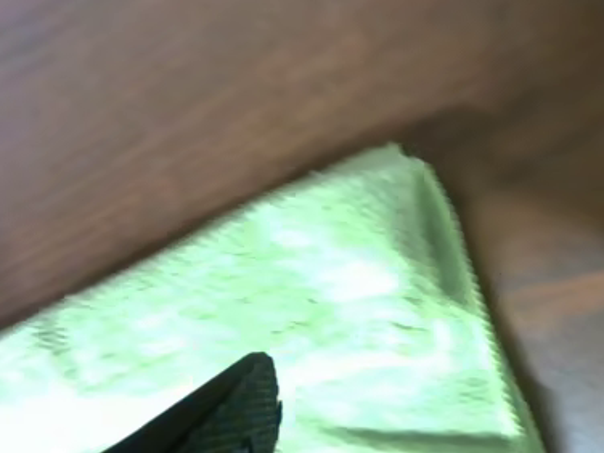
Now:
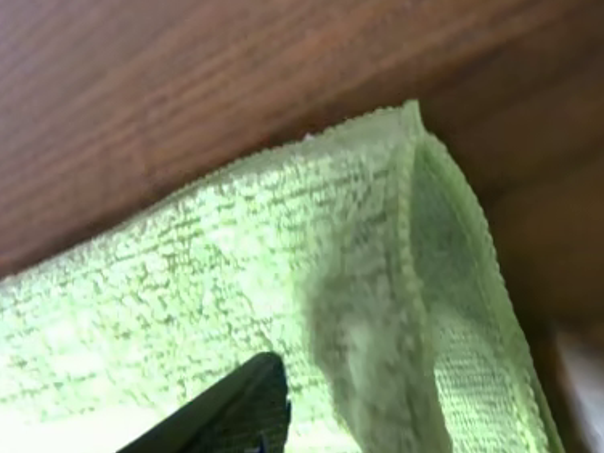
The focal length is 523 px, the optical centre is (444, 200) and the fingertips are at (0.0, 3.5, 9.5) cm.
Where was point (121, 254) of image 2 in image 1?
[194, 259]
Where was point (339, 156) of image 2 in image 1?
[367, 175]
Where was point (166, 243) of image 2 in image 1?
[235, 246]
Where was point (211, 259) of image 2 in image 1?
[276, 252]
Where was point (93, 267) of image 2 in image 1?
[169, 272]
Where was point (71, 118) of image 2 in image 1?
[113, 172]
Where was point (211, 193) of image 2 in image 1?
[268, 207]
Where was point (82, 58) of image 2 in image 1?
[123, 127]
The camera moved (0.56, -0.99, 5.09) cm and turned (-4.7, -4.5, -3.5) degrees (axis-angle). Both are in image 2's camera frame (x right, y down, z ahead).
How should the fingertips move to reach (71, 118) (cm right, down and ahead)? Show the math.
Match in image 1: (113, 172)
Lens distortion: small
Corrected for the turn = (113, 172) rotated by (4.7, 4.5, 3.5) degrees = (169, 113)
Disparity in x = 169 - 71 = 98 px
Pixels from centre = 169 - 444 = -275 px
Depth = (focal length * move right - pixels from centre * move ahead) / disparity = (523 * 0.56 - (-275) * 5.09) / 98 = (292.88 - (-1399.75)) / 98 = 1692.63 / 98 = 17.3 cm
Right of the camera = (x - centre x) * depth / focal length = (71 - 444) * 17.3 / 523 = -12.3 cm
Down from the camera = (y - centre y) * depth / focal length = (118 - 200) * 17.3 / 523 = -2.7 cm
From the fingertips = (right, down, depth) - fingertips = (-12.3, -2.7, 17.3) - (0.0, 3.5, 9.5) = (-12.3, -6.2, 7.8) cm
Is that point where the fingertips would close? no
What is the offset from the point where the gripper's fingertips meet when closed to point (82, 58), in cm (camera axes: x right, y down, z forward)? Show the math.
Match in image 1: (123, 127)
Lens distortion: small
Corrected for the turn = (123, 127) rotated by (4.7, 4.5, 3.5) degrees = (179, 69)
Disparity in x = 179 - 82 = 97 px
Pixels from centre = 179 - 444 = -265 px
Depth = (focal length * move right - pixels from centre * move ahead) / disparity = (523 * 0.56 - (-265) * 5.09) / 97 = (292.88 - (-1348.85)) / 97 = 1641.73 / 97 = 16.9 cm
Right of the camera: about -11.9 cm
Down from the camera: about -4.6 cm
From the fingertips = (right, down, depth) - fingertips = (-11.9, -4.6, 16.9) - (0.0, 3.5, 9.5) = (-11.9, -8.1, 7.4) cm
Is that point where the fingertips would close? no
